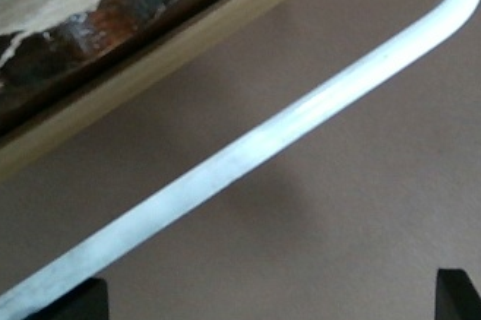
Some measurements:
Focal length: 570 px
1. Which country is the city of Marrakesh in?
Morocco
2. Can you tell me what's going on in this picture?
A long, pale, blade-like strip with a curved end stretches diagonally over a brown surface, with a wood-edged object at the top left and black gripper tips at the bottom.
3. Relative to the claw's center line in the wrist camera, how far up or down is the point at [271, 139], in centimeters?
Jog 5.3 cm up.
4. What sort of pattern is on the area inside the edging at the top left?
Mottled, irregular dark and pale patches
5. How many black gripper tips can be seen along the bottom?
Two
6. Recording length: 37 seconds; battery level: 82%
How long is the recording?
The recording is 37 seconds long.
